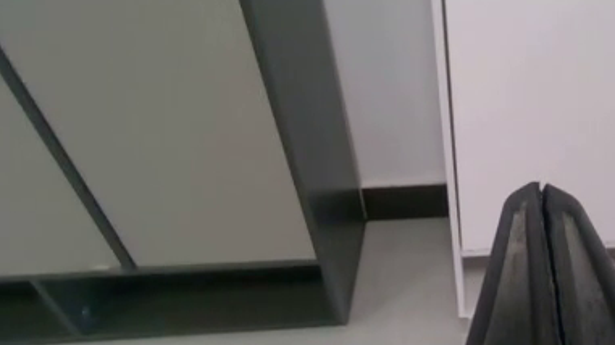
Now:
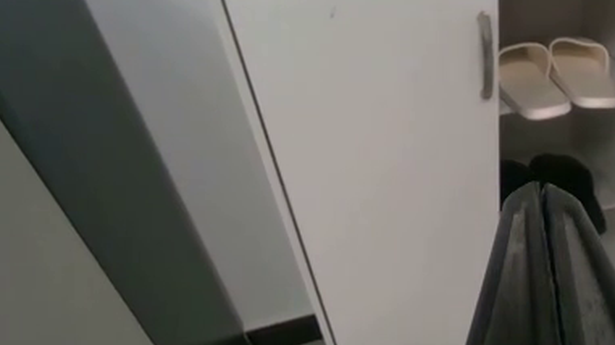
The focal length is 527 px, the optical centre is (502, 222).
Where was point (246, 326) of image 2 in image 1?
[363, 183]
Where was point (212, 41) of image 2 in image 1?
out of view
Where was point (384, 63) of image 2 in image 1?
out of view
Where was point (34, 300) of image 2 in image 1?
[172, 16]
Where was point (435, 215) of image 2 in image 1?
[601, 9]
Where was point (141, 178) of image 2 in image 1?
out of view
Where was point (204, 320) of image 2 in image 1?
[326, 138]
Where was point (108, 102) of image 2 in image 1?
out of view
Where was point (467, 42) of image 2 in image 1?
out of view
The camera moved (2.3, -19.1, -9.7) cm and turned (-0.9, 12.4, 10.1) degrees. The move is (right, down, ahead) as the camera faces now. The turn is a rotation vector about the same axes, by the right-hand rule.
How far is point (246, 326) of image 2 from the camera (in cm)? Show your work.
Same point in image 1: (363, 183)
Lens distortion: small
Without the rotation = (363, 183) rotated by (0.9, -12.4, -10.1) degrees = (226, 209)
Shift in y = 209 - 326 = -117 px
Pixels from centre = 209 - 222 = -13 px
Depth = (focal length · move down - pixels from centre · move ahead) / shift = (527 · (-19.1) - (-13) · (-9.7)) / (-117) = (-10065.7 - 126.1) / (-117) = -10191.8 / (-117) = 87.1 cm
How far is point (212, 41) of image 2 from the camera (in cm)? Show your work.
Same point in image 1: out of view, so can't triangulate
Depth by eye ≈ 59.9 cm
